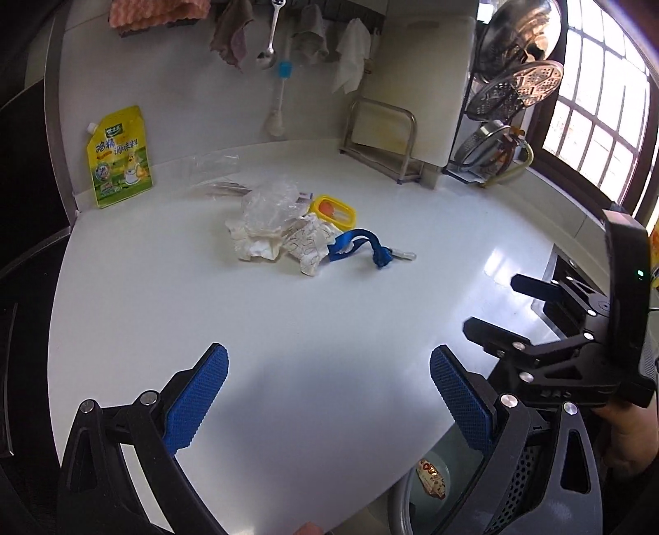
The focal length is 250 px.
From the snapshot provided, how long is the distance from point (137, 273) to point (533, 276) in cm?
61.9

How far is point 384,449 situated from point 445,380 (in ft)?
0.341

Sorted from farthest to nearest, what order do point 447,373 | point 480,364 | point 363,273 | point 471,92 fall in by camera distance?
point 471,92
point 363,273
point 480,364
point 447,373

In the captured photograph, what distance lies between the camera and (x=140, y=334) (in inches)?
7.17

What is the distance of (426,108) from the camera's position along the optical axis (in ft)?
1.336

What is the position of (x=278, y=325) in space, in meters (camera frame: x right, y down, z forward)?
(-0.046, 0.045, 0.221)

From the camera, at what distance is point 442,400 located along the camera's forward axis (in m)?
0.185

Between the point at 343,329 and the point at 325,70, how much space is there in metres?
0.571

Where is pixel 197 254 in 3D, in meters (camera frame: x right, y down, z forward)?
(-0.157, -0.025, 0.270)

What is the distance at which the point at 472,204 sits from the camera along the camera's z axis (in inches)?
21.17

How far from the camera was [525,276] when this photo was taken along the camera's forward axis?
192mm

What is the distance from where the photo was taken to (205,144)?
0.424 m

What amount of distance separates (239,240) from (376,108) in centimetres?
46.7

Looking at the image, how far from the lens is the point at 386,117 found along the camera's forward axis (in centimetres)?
48.2

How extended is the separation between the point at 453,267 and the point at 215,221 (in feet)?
1.118

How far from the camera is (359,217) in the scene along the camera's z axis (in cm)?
38.0

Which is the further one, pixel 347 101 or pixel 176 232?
pixel 347 101

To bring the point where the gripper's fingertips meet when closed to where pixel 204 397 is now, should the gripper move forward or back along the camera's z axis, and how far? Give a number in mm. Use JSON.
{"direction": "back", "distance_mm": 49}

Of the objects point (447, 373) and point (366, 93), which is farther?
point (366, 93)

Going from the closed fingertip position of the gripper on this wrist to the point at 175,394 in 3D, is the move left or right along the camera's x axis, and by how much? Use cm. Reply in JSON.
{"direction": "left", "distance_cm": 5.2}

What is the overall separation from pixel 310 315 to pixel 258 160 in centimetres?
42.4

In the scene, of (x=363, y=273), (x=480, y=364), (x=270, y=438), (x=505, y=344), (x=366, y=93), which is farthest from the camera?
(x=366, y=93)

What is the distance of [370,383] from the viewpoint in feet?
0.632

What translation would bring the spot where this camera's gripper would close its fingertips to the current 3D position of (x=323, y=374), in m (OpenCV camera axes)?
(-0.004, 0.045, 0.063)

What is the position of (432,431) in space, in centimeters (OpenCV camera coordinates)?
(8.4, 12.7, 16.4)

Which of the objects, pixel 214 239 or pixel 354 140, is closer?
pixel 214 239

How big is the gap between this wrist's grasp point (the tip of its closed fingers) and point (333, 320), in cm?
10.4
